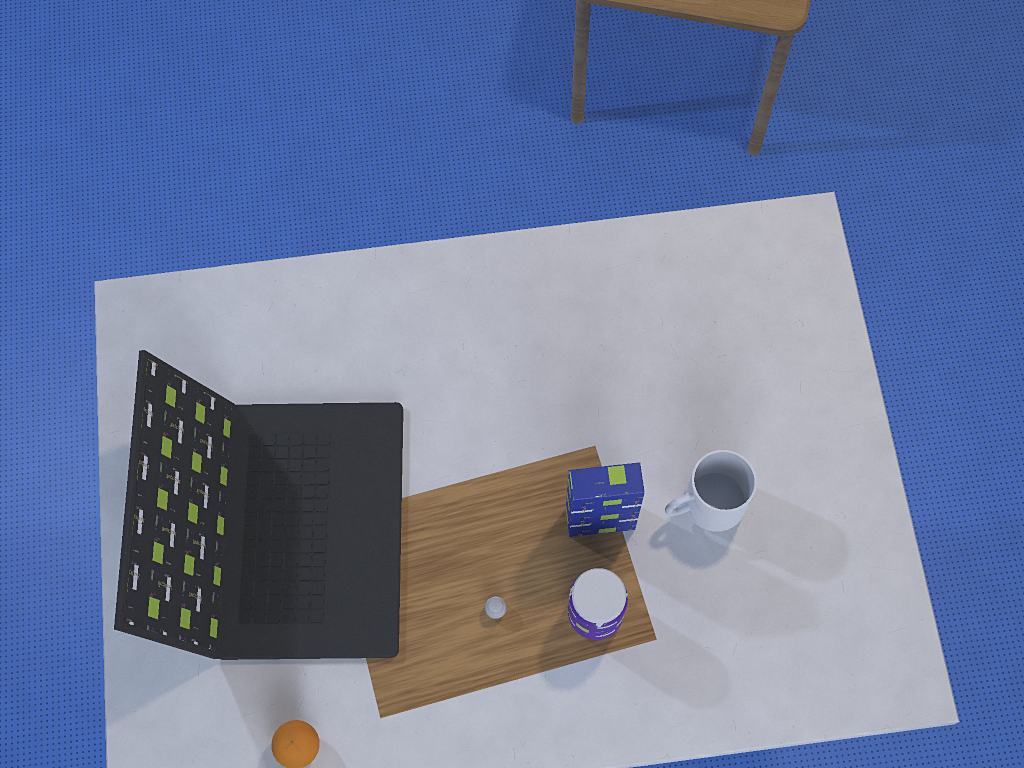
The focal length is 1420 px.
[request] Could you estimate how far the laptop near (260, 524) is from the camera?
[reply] about 192 centimeters
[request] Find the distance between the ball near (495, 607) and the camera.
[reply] about 186 centimeters
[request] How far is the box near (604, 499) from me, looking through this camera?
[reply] about 177 centimeters
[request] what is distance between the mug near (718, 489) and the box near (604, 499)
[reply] about 24 centimeters
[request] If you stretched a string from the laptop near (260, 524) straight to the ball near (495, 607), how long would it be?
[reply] about 34 centimeters
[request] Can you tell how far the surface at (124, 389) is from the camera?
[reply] about 201 centimeters
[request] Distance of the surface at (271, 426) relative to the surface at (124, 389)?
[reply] about 22 centimeters
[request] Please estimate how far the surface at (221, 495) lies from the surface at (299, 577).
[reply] about 15 centimeters
